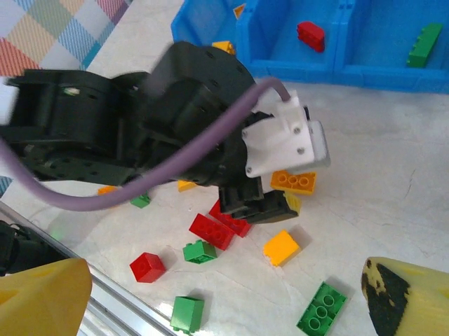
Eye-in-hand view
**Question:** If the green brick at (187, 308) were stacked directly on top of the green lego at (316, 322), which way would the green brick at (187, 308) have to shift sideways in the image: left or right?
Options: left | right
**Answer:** right

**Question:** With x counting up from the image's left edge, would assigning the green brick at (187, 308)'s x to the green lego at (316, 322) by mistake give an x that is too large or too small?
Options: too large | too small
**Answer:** too small

